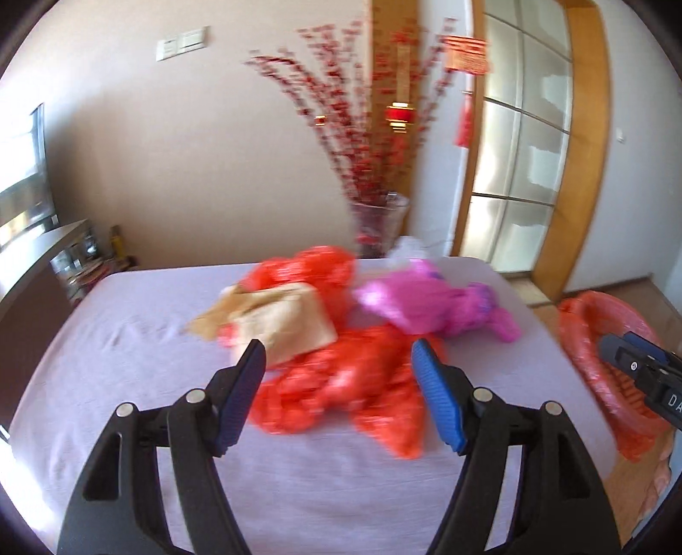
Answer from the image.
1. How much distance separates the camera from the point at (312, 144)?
Maybe 29.5 in.
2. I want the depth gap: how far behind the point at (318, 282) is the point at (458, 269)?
Around 4.9 in deeper.
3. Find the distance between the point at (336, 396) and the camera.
Its depth is about 6.9 in.
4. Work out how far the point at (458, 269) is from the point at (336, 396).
approx 11.3 in
